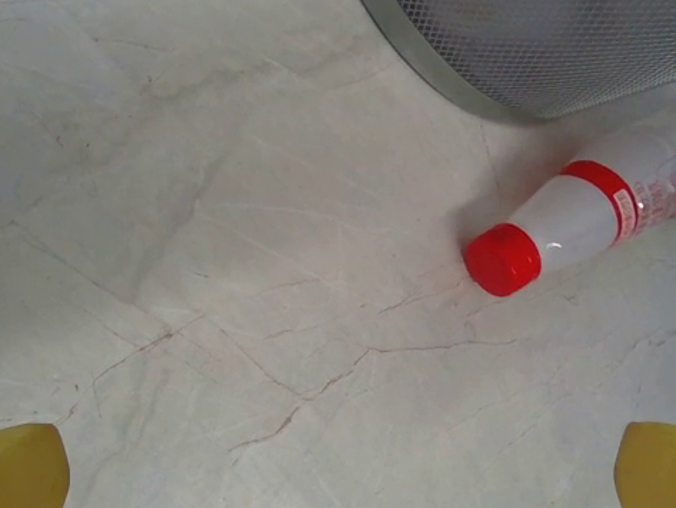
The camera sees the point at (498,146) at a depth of 11.5 in.
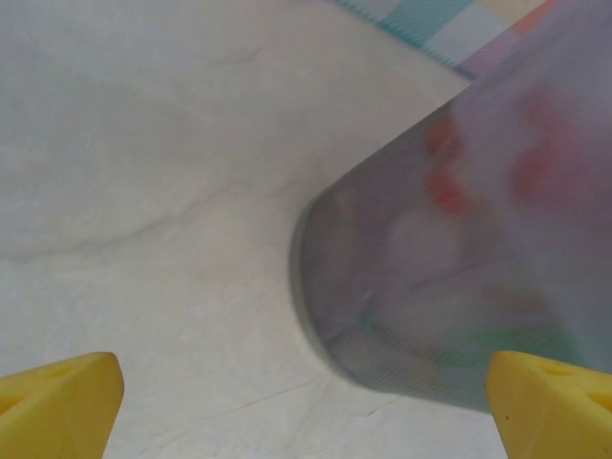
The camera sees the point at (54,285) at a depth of 9.2 in.
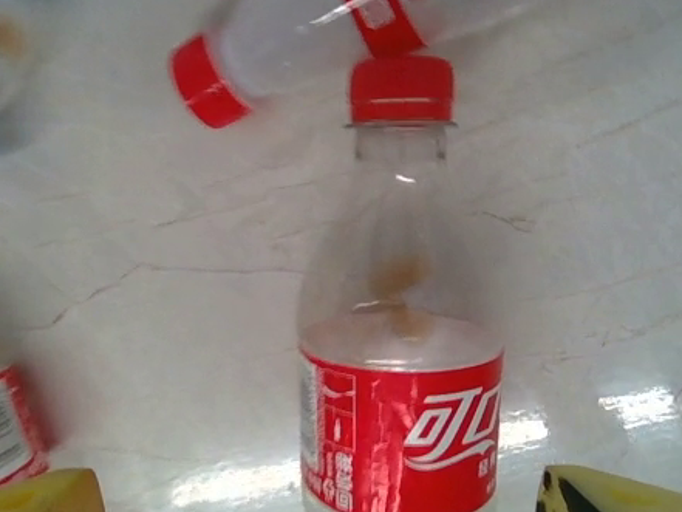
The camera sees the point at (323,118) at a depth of 8.4 in.
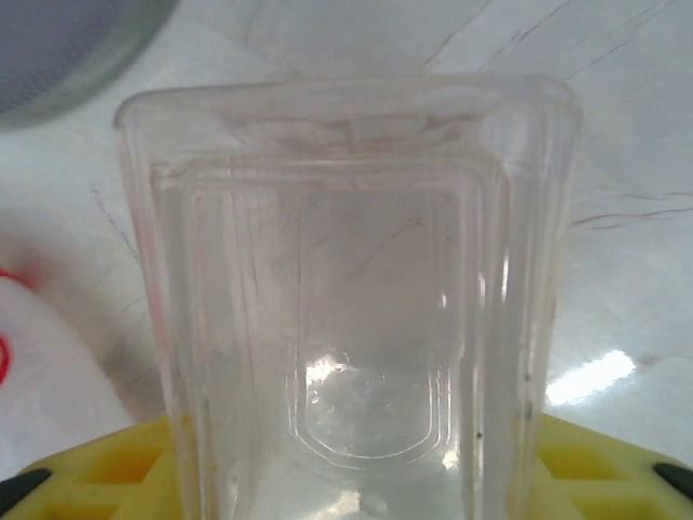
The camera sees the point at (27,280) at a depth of 7.0 in.
